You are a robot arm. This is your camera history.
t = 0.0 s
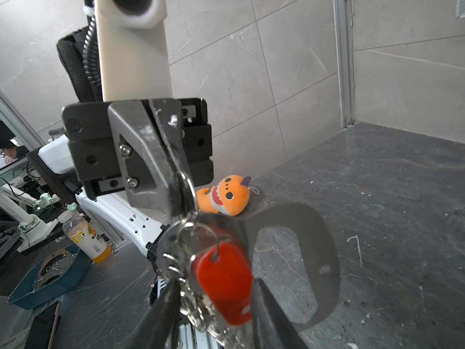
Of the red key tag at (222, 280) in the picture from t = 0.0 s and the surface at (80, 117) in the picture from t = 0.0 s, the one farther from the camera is the surface at (80, 117) in the picture from t = 0.0 s.
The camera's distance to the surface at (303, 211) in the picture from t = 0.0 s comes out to 0.54 m.
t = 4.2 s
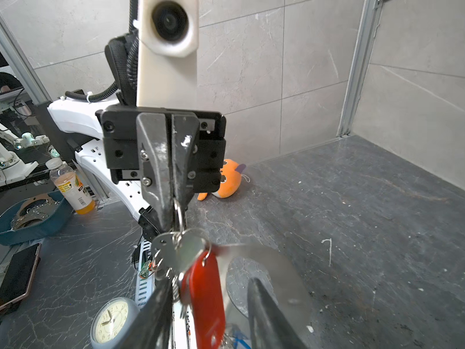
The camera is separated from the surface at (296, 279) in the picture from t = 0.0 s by 0.41 m.
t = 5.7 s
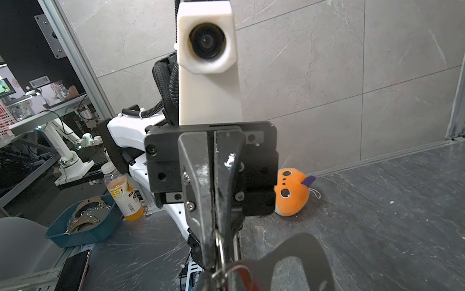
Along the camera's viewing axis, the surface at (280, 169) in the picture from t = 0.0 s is 0.72 m out.
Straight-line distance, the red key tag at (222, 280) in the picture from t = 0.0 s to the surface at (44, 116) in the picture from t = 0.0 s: 0.72 m.
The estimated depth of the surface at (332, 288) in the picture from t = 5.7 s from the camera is 0.43 m.
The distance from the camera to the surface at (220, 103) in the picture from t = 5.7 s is 0.17 m.
